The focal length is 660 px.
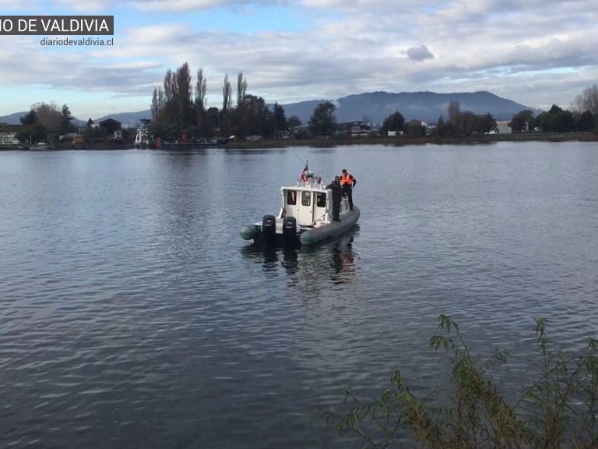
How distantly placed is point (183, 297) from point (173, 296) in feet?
1.29

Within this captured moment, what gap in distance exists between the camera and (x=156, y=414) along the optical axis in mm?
14134

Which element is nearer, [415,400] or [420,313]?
[415,400]

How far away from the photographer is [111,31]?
4847cm

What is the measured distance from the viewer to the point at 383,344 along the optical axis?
17895 mm

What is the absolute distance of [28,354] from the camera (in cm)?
1776

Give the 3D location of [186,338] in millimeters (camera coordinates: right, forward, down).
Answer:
(-3183, 18771, 3231)

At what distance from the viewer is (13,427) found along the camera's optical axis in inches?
538

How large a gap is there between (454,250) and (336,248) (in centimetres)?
569

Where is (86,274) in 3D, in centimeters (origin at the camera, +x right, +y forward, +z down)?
(-855, 2682, 203)

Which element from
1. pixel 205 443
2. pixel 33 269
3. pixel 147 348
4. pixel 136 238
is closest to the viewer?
pixel 205 443

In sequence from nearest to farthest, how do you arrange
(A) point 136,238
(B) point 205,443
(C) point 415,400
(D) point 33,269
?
(C) point 415,400
(B) point 205,443
(D) point 33,269
(A) point 136,238

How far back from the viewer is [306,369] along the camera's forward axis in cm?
1633

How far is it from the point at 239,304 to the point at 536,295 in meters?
10.2

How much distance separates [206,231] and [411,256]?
548 inches

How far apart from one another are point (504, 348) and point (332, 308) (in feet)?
20.2

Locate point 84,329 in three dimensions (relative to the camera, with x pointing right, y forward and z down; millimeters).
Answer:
(-6344, 19679, 3100)

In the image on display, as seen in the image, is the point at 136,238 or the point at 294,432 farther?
the point at 136,238

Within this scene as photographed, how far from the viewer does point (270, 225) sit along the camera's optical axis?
3253cm

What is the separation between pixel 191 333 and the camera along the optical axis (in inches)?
757

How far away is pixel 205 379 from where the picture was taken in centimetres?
1594

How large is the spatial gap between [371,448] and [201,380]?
5130mm

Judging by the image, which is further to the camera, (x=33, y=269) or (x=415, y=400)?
(x=33, y=269)
